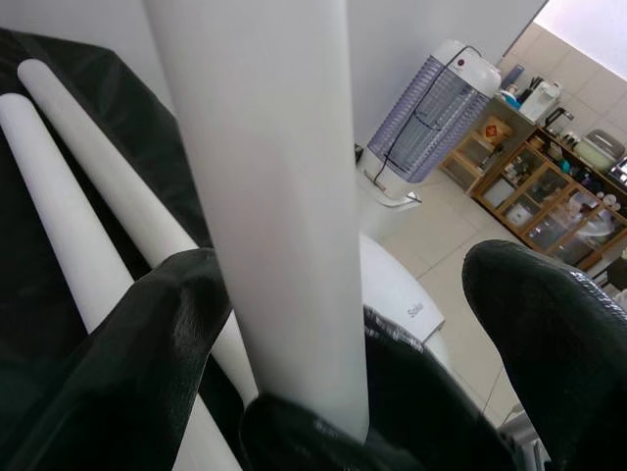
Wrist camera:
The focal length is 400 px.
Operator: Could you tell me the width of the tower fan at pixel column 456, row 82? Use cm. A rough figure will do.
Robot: 18 cm
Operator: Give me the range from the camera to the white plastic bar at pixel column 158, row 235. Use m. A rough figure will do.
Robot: 0.25 m
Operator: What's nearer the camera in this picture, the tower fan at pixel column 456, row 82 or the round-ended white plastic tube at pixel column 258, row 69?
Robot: the round-ended white plastic tube
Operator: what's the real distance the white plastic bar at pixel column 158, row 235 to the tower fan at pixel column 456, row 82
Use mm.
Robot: 845 mm
